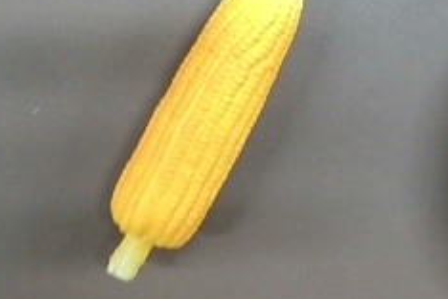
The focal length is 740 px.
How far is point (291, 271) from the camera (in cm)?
44.0
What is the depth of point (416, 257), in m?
0.438
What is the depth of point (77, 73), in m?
0.411
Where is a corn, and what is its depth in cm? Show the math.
Position in the image: (201, 121)
Edges: (171, 83), (251, 124)
Apparent span = √((251 − 171)² + (124 − 83)²) = 90 px
Real span ≈ 4.6 cm
Distance from the camera = focal length × real span ÷ apparent span = 740 × 4.6 ÷ 90 = 37.8 cm
